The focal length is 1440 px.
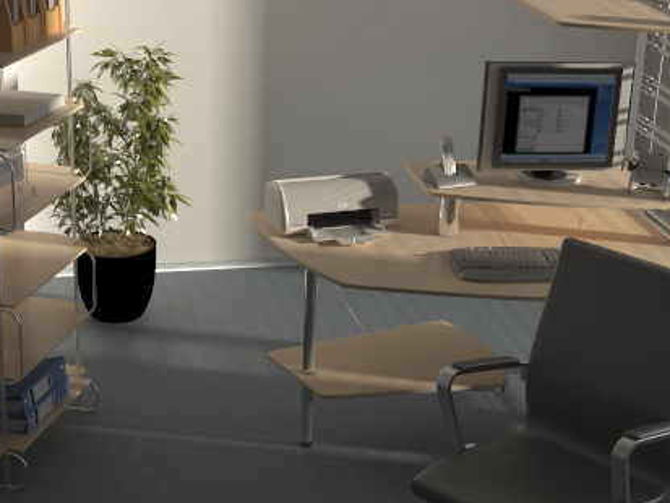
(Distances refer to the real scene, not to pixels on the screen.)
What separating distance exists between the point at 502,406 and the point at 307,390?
840 millimetres

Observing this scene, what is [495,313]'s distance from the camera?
6128 millimetres

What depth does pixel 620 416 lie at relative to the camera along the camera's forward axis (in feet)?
12.5

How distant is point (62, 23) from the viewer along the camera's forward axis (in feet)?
15.1

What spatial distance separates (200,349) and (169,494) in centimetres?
112

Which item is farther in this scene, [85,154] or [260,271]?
[260,271]

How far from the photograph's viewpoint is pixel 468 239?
4842 millimetres

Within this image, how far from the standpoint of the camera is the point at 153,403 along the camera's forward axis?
523cm

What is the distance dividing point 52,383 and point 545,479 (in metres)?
1.88

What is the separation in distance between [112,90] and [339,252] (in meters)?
1.86

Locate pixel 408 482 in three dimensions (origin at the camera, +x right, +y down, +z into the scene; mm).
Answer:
(243, 768, 4752)

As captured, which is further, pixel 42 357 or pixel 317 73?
pixel 317 73

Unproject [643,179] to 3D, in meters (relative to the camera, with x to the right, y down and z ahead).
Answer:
(1.04, -0.24, 4.82)

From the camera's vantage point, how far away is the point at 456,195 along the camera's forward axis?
478 cm

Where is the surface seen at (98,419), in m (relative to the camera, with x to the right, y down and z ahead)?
(-0.84, 0.59, 5.09)

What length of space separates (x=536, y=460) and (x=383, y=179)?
1.39m

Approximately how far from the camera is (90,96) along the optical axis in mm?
5378

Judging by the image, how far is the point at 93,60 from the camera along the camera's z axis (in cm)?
606

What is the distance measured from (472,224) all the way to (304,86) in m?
1.59

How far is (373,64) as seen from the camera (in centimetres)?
635

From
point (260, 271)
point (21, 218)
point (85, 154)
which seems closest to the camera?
point (21, 218)

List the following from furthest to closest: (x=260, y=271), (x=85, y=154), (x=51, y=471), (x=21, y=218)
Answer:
1. (x=260, y=271)
2. (x=85, y=154)
3. (x=51, y=471)
4. (x=21, y=218)

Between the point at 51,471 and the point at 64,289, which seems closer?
the point at 51,471
